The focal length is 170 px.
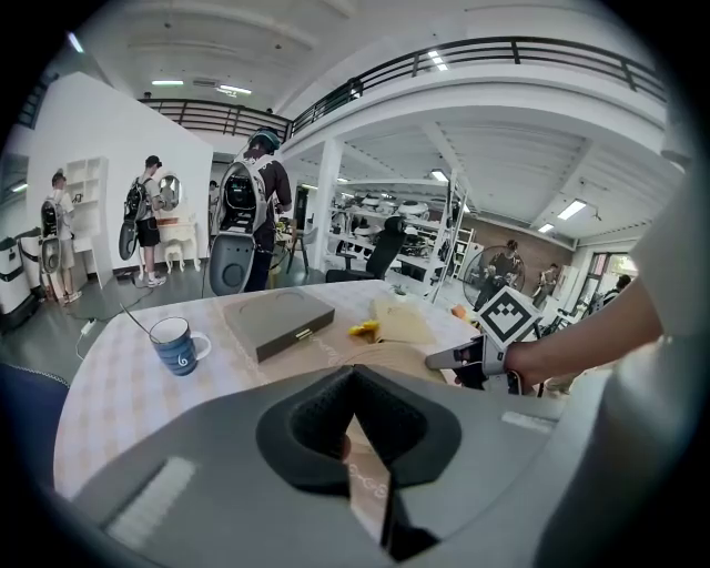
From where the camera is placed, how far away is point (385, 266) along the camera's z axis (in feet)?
4.96

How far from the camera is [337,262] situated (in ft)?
9.51

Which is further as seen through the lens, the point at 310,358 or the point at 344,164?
the point at 344,164

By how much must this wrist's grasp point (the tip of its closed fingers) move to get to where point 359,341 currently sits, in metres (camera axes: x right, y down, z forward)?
(0.008, 0.101, 0.317)

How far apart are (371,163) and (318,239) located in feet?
8.05

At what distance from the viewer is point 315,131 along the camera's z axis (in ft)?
8.14

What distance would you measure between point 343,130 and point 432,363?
3046 millimetres

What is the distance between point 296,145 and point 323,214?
2148mm

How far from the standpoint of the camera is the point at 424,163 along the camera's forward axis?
119.49 inches

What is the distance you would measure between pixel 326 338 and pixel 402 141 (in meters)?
3.43

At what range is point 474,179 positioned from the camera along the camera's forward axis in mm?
2936

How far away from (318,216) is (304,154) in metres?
1.96

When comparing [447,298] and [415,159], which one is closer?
[415,159]

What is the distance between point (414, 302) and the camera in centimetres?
72.2

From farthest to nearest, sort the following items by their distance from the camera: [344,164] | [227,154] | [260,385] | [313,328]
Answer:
[344,164] → [227,154] → [313,328] → [260,385]

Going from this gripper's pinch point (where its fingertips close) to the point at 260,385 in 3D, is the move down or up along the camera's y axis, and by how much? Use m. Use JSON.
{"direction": "down", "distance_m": 0.134}

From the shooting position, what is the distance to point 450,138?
72.72 inches

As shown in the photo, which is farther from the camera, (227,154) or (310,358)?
(227,154)

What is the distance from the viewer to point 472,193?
3.71 meters

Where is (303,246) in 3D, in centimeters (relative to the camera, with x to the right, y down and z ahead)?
(-80.2, -57.1, 256.3)

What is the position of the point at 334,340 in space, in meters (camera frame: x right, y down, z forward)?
(-0.050, 0.147, 0.414)

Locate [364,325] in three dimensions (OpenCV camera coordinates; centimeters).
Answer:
(2.6, 10.9, 41.6)

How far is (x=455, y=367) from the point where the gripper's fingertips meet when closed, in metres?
0.20

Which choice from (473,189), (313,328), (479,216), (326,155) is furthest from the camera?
(479,216)

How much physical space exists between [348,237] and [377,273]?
109.8 cm

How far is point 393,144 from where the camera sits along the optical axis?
2593 mm

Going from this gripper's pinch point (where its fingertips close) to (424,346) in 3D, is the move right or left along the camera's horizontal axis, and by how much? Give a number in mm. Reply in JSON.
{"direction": "right", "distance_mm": 177}
